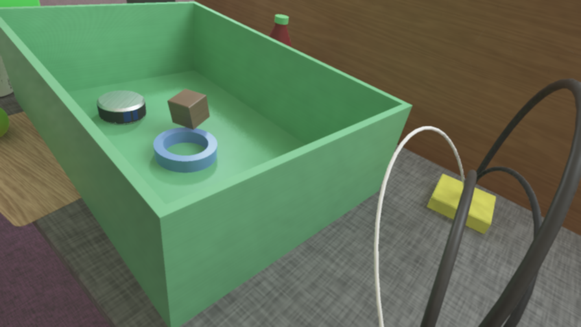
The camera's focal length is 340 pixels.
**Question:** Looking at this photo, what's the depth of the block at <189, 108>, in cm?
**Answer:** 59.7

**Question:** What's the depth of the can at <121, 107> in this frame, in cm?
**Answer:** 63.7

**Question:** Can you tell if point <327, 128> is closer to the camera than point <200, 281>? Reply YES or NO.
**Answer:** NO

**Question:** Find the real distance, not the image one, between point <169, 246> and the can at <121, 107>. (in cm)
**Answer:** 44.4

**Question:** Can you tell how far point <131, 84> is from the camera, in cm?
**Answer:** 79.3

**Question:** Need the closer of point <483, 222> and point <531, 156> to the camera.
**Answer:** point <483, 222>

